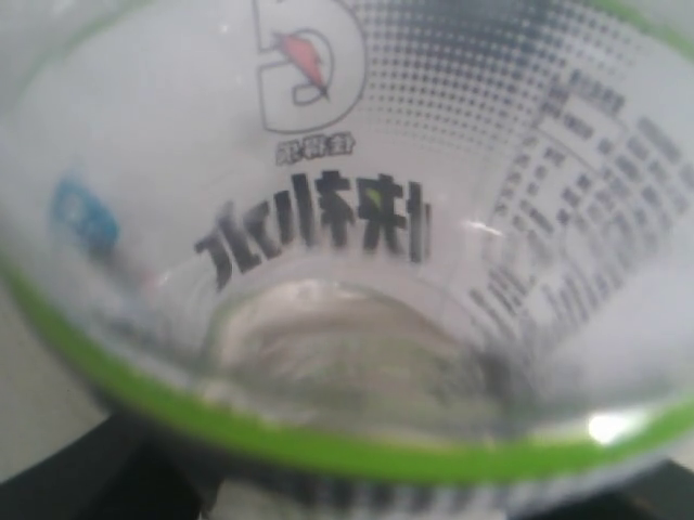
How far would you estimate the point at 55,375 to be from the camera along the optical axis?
0.16 meters

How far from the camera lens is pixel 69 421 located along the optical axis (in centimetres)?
15.6

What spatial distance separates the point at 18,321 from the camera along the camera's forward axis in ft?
0.55

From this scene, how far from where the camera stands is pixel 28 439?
150mm

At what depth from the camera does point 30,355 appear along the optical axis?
0.16 metres
